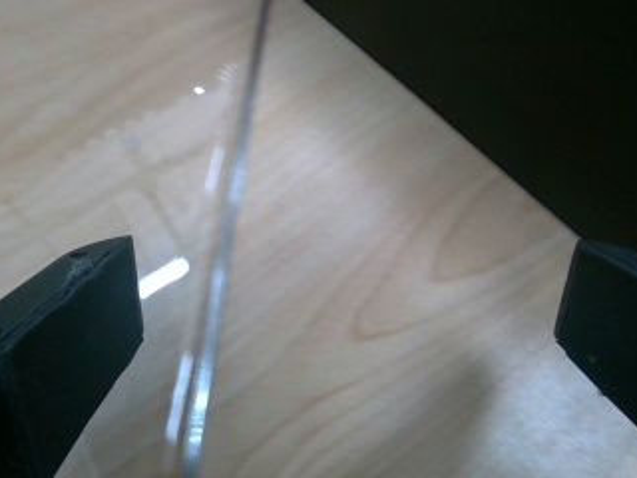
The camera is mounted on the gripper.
* **Euclidean distance pixel <361, 112> to pixel <52, 154> (cm):** 10.1
* **pixel <470, 389> → pixel <58, 431> length (cm):** 9.0
* **nearer of pixel <58, 431> and pixel <255, 321>:** pixel <58, 431>
* **distance to pixel <52, 154> minus distance to pixel <634, 70> (cm):** 4.2
